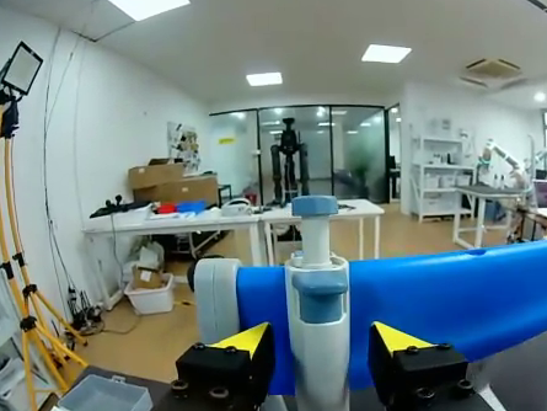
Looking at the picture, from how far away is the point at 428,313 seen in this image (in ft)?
0.347

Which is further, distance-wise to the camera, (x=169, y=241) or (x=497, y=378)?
(x=169, y=241)

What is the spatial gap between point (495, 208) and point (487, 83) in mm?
2221

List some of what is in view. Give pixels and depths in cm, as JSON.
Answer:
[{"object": "blue stand", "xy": [467, 295], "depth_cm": 10.4}, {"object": "hanging pipette", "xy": [318, 388], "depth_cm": 8.3}]

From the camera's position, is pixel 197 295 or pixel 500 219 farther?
pixel 500 219

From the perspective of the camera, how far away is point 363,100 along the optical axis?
5237 mm

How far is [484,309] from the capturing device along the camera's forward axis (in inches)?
3.97

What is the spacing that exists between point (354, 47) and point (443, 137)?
7.437ft

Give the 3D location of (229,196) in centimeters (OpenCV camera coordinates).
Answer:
(-83.2, -17.7, 485.9)

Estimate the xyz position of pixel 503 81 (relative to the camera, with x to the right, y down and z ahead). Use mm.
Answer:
(3642, -2245, 2713)

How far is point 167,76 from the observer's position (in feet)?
11.954

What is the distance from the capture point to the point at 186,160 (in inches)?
176.87

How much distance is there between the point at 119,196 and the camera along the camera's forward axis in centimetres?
189.8

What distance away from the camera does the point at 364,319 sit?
0.360 ft

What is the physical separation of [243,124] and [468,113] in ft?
15.461

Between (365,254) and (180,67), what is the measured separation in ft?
12.052

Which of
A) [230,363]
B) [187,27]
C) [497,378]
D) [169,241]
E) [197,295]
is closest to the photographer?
[230,363]

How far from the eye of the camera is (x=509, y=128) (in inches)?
137.19
